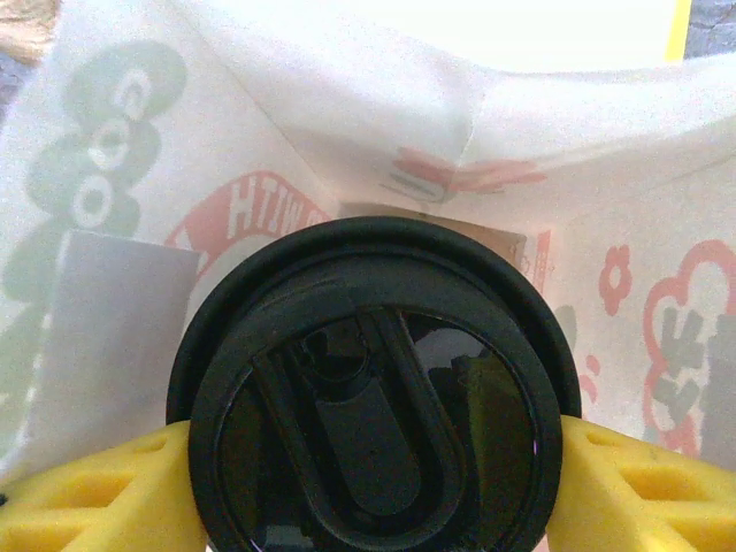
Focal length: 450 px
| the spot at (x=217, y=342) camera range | 0.09 meters |
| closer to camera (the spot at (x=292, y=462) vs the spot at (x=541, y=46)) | the spot at (x=292, y=462) |
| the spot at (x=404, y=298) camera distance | 0.08 meters |
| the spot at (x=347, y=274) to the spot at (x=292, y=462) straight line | 0.03 meters |
